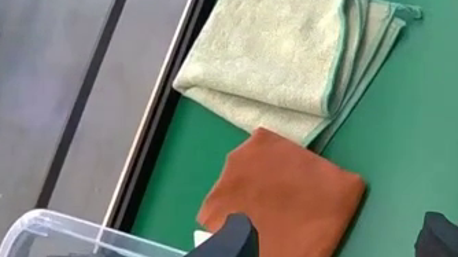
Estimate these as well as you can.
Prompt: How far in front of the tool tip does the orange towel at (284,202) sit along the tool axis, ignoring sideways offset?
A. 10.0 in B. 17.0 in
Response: A

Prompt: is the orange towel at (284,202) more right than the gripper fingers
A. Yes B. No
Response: B

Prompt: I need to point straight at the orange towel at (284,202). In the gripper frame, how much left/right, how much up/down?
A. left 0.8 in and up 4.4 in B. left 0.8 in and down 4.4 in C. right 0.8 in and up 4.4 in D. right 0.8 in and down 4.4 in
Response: B

